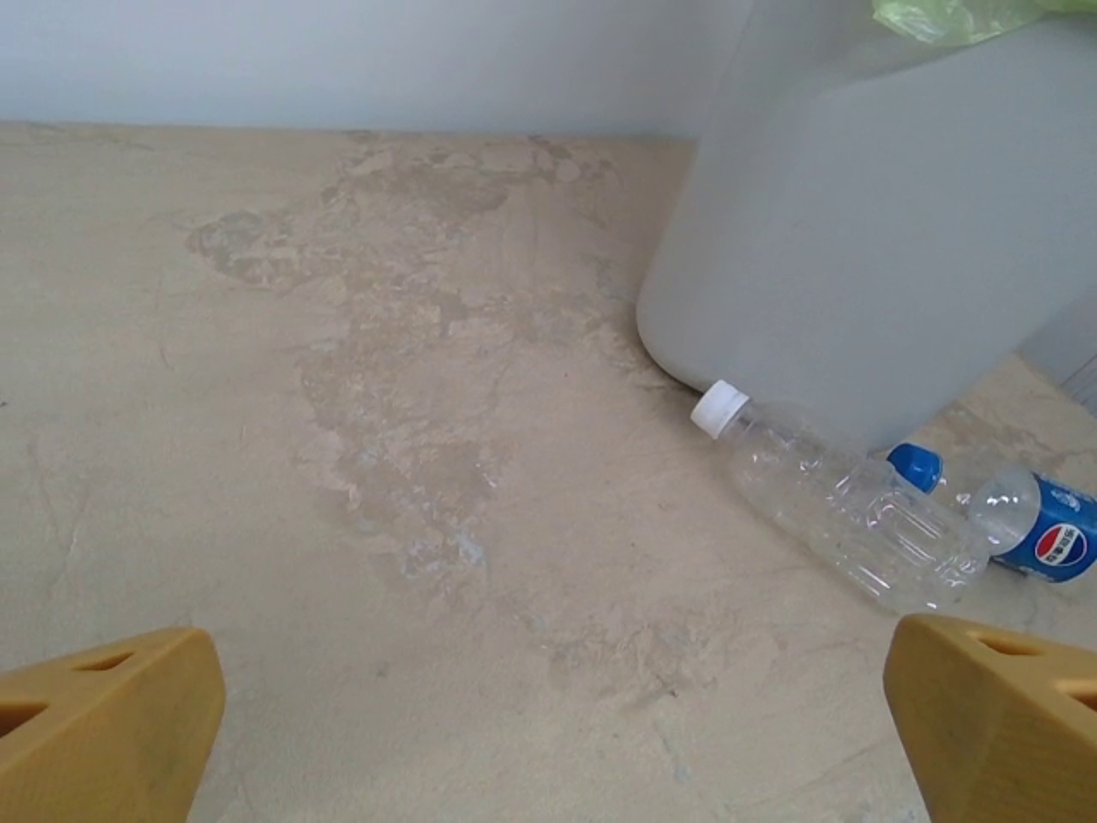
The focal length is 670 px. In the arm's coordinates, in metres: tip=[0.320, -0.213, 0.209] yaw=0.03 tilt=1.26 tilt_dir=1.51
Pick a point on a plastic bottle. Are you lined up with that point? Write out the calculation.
Plastic bottle: at (912, 552)
Where the gripper would land if lowered vertically: below the picture
Offset right in the picture ≈ 0.242 m
Offset up in the picture ≈ 0.153 m
Picture right, in the arm's axes = (cos(yaw), sin(yaw)) = (cos(0.03), sin(0.03)) = (1.000, 0.030)
Picture up, in the arm's axes = (-sin(yaw), cos(yaw)) = (-0.030, 1.000)
Move = offset right * picture right + offset up * picture up = 0.242 * (1.000, 0.030) + 0.153 * (-0.030, 1.000) = (0.237, 0.160) m
Target = tip + move = (0.320, -0.213) + (0.237, 0.160) = (0.557, -0.053) m
Length of the move = sqrt(0.237^2 + 0.160^2) = 0.286 m
Lined up (within 0.02 m)? 0.286 >= 0.02, so no
